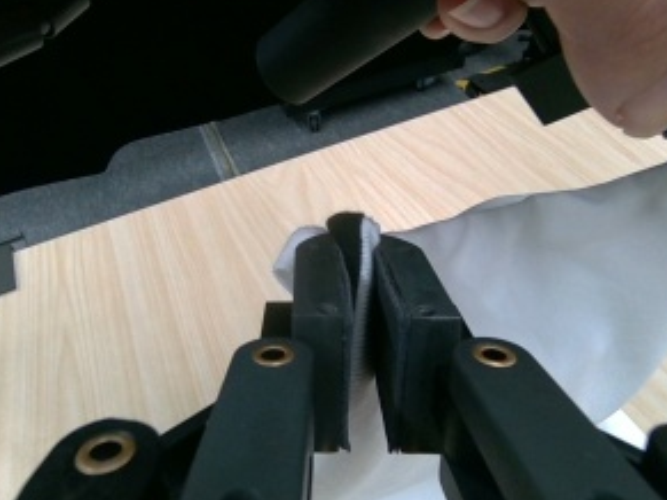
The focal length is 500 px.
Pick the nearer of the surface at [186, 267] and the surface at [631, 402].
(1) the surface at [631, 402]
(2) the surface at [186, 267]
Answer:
1
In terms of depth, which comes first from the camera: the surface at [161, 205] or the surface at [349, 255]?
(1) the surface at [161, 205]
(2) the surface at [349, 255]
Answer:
2
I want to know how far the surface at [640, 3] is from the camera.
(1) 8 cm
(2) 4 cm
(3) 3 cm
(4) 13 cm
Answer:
1
